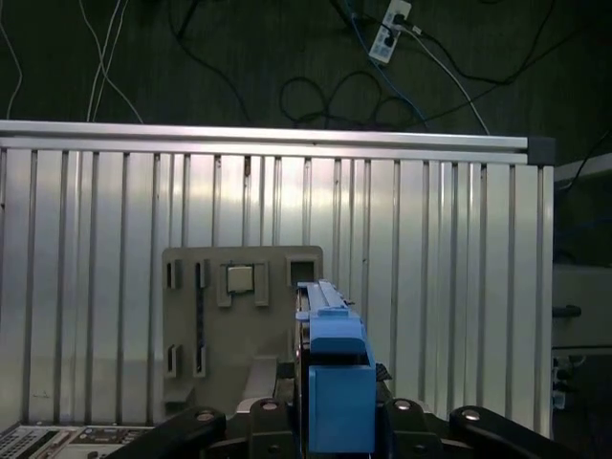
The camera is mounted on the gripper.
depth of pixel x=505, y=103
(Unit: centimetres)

Somewhere near 137.7 centimetres.

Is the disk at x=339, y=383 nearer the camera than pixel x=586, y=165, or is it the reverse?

It's the disk at x=339, y=383.

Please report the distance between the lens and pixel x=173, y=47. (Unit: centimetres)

Its depth is about 134.1 centimetres.

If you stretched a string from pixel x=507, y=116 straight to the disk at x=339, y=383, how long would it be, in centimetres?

Around 153.1 centimetres, point to point.

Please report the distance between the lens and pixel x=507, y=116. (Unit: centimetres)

The depth is 137.5 centimetres.

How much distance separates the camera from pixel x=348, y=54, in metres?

Roughly 1.354 metres from the viewpoint.

